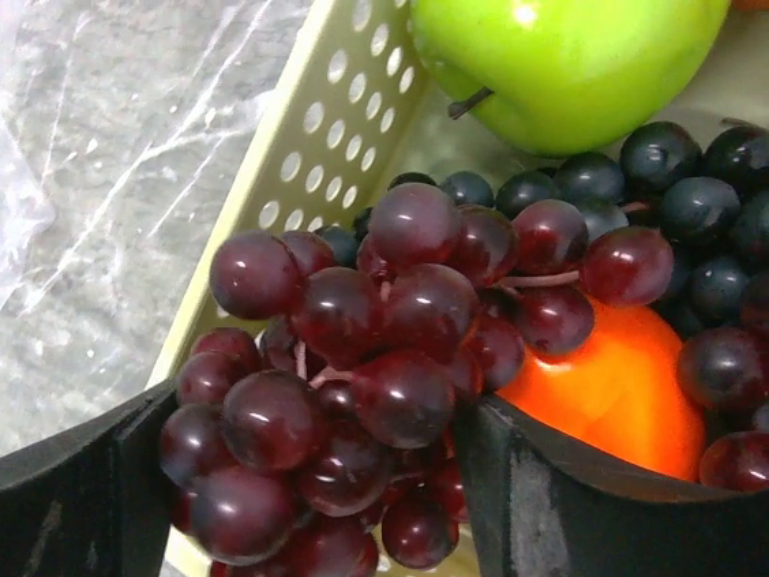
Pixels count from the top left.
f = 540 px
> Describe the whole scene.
A pale yellow-green basket with round holes in its side holds a green apple, a round orange item, and red and dark grapes. Two dark gripper jaws reach in from the bottom of the view, with a bunch of red grapes between them. A grey, streaked surface is visible to the left of the basket.
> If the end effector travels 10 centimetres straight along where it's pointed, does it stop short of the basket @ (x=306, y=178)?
No
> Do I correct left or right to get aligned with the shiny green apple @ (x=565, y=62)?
right
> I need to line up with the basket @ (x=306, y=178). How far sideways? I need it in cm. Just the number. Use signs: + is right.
-0.8
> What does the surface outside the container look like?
It is a mottled grey surface with whitish streaks across it.
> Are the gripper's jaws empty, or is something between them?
Something is between them
